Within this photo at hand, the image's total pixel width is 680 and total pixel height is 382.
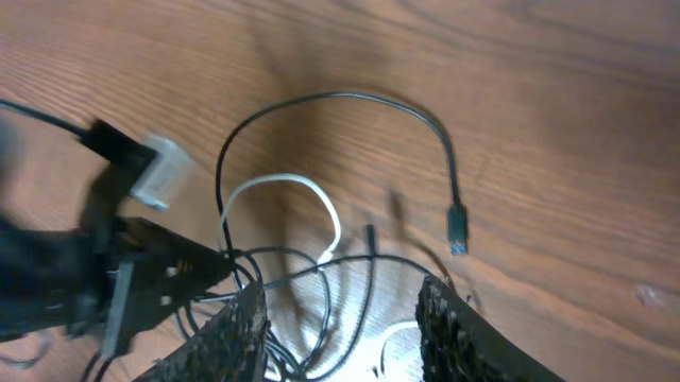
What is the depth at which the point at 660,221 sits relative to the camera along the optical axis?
250 millimetres

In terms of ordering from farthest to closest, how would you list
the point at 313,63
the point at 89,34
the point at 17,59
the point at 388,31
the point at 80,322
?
the point at 17,59 → the point at 89,34 → the point at 313,63 → the point at 388,31 → the point at 80,322

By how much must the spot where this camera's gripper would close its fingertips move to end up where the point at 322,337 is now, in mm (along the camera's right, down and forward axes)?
(-13, 106, 232)

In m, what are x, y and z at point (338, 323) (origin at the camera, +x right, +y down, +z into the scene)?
(0.001, 0.126, 0.323)

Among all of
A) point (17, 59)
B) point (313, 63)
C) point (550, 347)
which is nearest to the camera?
point (550, 347)

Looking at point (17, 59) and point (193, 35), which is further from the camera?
point (17, 59)

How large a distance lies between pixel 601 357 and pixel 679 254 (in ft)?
0.302

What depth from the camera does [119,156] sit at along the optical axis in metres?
0.216

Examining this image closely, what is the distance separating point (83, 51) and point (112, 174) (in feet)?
1.332

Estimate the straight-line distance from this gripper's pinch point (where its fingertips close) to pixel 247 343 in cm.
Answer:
2.7

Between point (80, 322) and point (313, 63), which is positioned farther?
point (313, 63)

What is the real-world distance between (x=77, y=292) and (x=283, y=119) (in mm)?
237

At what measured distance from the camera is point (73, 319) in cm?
19.5

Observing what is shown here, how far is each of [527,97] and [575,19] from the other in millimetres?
73

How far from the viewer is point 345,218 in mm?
332

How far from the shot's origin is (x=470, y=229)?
29.3 cm

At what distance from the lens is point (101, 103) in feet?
1.538

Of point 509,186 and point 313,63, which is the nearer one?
point 509,186

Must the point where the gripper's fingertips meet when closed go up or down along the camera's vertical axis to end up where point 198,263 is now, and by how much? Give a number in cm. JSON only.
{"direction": "down", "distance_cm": 2.1}

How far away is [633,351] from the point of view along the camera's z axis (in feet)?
0.810

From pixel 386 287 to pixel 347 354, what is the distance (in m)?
0.073

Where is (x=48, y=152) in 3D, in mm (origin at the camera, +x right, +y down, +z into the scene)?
(-420, -54, 497)

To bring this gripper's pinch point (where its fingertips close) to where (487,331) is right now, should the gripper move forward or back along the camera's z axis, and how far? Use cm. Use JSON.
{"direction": "back", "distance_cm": 3.0}

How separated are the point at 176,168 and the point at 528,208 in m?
0.269

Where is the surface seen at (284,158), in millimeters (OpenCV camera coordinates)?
(-55, -32, 362)

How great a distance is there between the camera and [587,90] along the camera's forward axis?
0.901 ft

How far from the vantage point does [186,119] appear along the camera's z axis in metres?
0.414
